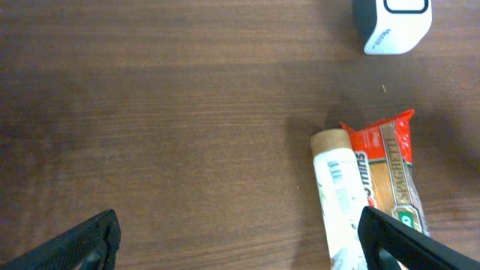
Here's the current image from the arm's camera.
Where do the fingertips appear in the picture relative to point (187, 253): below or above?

Above

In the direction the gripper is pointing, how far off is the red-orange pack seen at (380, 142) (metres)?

Approx. 0.190 metres

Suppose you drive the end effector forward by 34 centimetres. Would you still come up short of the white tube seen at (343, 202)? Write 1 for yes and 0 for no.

0

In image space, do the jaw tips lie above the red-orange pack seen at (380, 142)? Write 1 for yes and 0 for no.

0

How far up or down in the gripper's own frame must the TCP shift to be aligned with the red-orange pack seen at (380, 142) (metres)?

Down: 0.064 metres

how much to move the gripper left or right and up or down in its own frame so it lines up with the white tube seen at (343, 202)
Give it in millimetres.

Right: 115 millimetres and down: 113 millimetres

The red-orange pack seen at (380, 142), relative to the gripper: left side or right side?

Right

